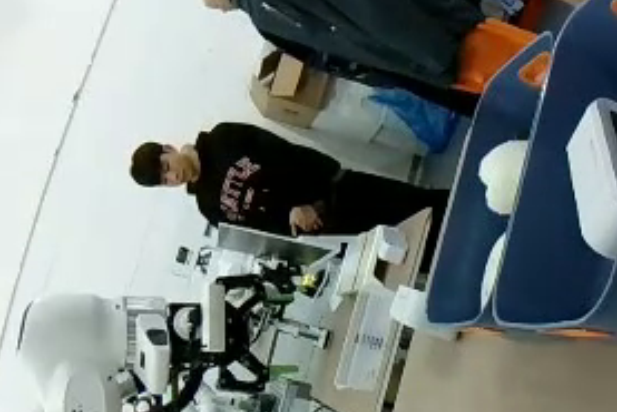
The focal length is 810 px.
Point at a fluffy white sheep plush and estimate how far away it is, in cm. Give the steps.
Pixel: (504, 165)
Endpoints: (492, 211), (506, 143)
Span in pixels = √((506 − 492)² + (211 − 143)²) = 69 px
Physical span ≈ 6.4 cm
Distance from the camera = focal length × physical span ÷ span in pixels = 810 × 6.4 ÷ 69 = 75.1 cm
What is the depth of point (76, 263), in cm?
390.2
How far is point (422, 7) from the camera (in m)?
2.055
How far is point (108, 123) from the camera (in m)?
3.978
